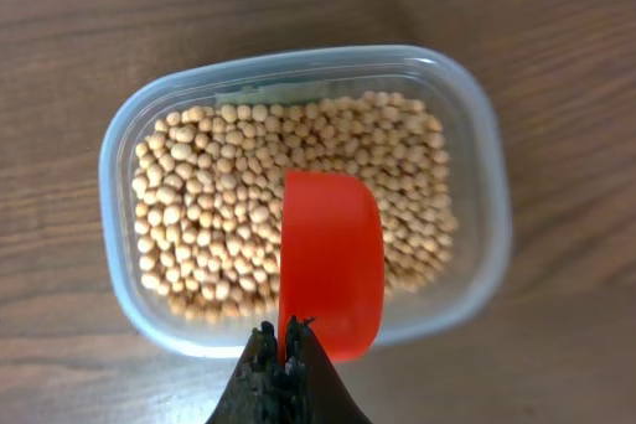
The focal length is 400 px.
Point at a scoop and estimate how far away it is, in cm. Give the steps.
Pixel: (331, 232)
Opposite edges: (280, 265), (383, 268)
Size in pixels = sqrt((383 - 280)^2 + (268 - 265)^2) = 103 px
True size ≈ 3.0 cm
Depth = focal length * true size / size in pixels = 400 * 3.0 / 103 = 11.7 cm
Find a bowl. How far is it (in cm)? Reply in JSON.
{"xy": [306, 75], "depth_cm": 16.6}
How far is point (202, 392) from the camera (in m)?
0.229
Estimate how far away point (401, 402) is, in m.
0.229
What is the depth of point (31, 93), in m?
0.231
